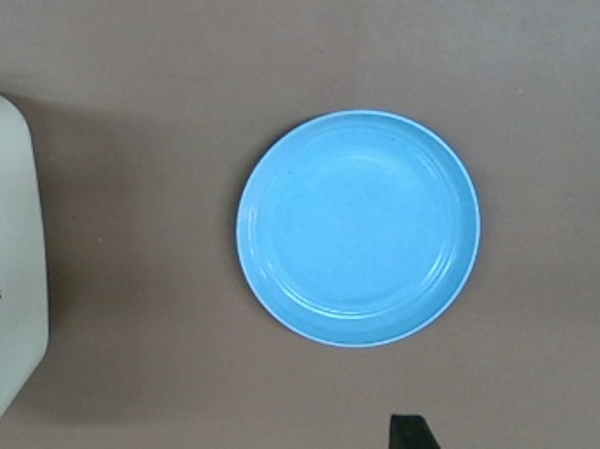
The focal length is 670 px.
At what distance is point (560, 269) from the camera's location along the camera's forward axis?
601mm

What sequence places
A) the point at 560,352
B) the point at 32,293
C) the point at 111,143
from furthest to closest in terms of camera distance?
1. the point at 560,352
2. the point at 111,143
3. the point at 32,293

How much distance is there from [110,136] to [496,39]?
12.80 inches

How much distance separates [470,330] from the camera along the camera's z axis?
23.87 inches

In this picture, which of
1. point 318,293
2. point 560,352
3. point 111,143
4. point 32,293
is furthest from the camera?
point 560,352

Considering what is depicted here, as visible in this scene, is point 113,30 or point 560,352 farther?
point 560,352

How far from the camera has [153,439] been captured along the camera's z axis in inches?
23.80

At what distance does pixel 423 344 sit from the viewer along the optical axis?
606 millimetres

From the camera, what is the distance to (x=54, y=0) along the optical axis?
1.677ft

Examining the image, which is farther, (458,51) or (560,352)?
(560,352)

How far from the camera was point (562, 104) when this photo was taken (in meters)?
0.568

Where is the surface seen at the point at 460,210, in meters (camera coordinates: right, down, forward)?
(0.130, -0.012, 0.566)

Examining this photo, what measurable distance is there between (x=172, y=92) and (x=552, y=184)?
326 mm

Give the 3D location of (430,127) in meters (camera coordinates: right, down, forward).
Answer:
(0.107, -0.081, 0.563)

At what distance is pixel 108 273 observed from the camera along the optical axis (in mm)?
566

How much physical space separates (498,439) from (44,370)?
40.9 cm

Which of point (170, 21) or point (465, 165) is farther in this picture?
point (465, 165)

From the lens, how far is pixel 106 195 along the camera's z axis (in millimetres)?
551

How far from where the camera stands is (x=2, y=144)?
459mm

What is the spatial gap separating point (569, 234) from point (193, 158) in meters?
0.326

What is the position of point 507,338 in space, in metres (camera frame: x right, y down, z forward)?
(0.179, 0.098, 0.611)

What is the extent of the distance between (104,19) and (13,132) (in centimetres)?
11.7

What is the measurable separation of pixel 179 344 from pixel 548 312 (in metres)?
0.322
